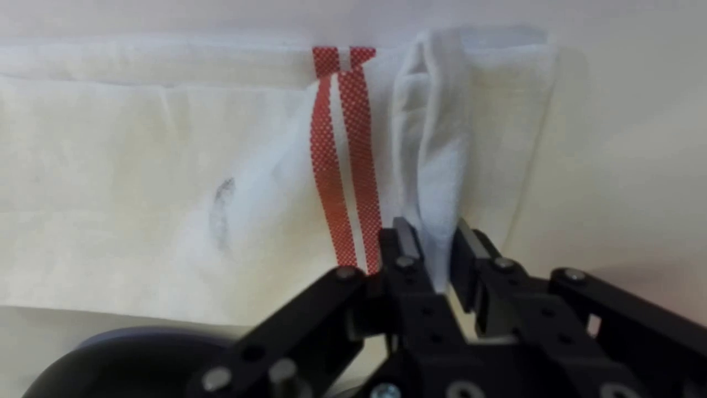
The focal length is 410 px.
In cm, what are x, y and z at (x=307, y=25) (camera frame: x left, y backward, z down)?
(1.8, -15.7, -6.7)

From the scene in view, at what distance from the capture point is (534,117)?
178 mm

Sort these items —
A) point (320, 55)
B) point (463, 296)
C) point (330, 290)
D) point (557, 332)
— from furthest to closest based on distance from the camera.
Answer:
1. point (320, 55)
2. point (463, 296)
3. point (330, 290)
4. point (557, 332)

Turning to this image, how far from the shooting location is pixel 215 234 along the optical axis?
0.220 meters

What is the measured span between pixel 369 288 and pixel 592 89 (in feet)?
0.426

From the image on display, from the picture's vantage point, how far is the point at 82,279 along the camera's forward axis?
260 mm

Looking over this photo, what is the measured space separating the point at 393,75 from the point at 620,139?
0.112 m

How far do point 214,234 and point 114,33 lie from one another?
105mm

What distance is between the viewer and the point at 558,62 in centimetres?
16.3

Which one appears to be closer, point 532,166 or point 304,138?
point 304,138

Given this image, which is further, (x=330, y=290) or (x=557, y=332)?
(x=330, y=290)

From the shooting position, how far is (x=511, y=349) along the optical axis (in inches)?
3.70

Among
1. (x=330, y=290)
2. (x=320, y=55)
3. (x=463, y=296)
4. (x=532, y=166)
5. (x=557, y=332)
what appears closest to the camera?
(x=557, y=332)

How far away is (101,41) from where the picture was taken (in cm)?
16.4

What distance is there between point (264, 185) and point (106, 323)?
0.694 ft

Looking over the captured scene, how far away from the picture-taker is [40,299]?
27.1 cm

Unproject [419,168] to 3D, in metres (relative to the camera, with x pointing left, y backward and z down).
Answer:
(-0.024, -0.154, -0.012)

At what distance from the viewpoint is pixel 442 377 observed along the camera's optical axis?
0.074 m

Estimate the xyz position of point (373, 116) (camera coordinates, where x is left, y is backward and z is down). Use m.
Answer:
(-0.007, -0.166, -0.034)

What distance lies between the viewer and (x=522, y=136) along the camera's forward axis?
0.602ft

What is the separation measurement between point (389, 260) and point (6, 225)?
241 millimetres

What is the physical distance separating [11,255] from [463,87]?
286 mm
